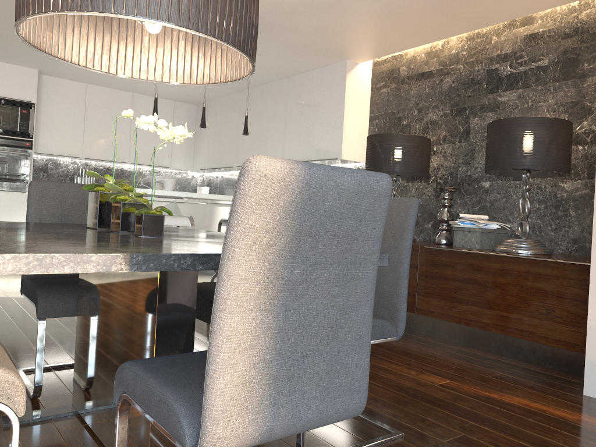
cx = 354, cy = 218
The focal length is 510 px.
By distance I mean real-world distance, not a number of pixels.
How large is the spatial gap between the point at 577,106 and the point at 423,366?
2248 mm

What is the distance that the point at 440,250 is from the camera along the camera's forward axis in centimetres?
382

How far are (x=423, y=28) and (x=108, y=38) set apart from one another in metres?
3.13

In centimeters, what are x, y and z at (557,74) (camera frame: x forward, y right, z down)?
(393, 156, -111)

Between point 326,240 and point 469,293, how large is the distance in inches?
109

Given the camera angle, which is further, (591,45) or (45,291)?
(591,45)

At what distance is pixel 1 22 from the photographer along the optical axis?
478 centimetres

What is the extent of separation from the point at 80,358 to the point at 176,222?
1.76 metres

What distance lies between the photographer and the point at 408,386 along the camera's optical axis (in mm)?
2680

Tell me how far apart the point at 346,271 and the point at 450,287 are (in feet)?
9.10

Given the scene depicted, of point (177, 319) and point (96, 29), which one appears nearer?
point (177, 319)

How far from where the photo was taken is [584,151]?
3746mm

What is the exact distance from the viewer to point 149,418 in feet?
3.66

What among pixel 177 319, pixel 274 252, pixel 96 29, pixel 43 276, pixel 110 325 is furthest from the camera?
pixel 43 276

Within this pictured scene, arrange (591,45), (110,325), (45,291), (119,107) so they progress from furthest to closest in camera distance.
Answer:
(119,107), (591,45), (45,291), (110,325)

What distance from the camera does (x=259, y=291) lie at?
3.13 ft

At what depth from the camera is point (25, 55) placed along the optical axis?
5.83 meters

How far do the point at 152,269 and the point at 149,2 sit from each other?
0.86 meters

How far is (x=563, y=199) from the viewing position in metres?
3.85

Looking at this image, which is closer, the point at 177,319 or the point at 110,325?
the point at 177,319

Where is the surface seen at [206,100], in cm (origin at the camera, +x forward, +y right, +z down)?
(770, -222, -177)

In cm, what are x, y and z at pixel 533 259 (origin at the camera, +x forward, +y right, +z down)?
(325, 114, 26)

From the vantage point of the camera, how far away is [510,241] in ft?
12.0
